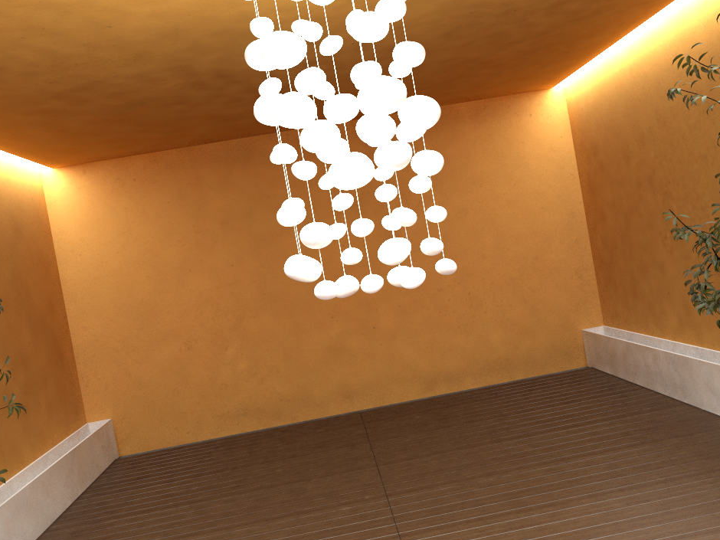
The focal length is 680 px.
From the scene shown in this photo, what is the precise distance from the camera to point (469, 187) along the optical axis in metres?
7.18

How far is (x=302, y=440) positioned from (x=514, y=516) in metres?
2.84

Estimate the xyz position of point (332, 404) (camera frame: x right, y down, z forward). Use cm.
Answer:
(-29, 141, 711)

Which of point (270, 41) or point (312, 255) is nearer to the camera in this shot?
point (270, 41)

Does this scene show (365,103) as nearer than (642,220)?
Yes

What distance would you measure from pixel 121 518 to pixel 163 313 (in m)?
2.41

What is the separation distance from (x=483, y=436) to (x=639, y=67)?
3314mm

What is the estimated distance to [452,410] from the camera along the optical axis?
21.0 ft

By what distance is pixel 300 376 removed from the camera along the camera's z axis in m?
7.08

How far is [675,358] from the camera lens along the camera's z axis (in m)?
5.41

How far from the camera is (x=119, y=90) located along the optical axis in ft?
15.2

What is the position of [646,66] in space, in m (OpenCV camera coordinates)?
(2.34, -1.66, 5.53)

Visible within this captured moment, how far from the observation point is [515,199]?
7215mm

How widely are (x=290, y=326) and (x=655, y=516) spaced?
13.9ft

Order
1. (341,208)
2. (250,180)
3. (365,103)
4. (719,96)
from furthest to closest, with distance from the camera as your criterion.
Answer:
(250,180)
(719,96)
(341,208)
(365,103)

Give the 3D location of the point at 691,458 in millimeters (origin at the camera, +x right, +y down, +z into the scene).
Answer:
(2063, 1173, 4223)

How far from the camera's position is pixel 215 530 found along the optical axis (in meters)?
4.43

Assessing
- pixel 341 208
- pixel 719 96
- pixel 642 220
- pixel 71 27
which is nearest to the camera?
pixel 341 208

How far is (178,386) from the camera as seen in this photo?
6991 mm

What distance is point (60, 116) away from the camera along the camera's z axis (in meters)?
5.01

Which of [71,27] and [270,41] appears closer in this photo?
[270,41]

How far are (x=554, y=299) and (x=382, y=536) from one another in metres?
4.09

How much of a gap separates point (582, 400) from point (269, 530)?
3084 millimetres
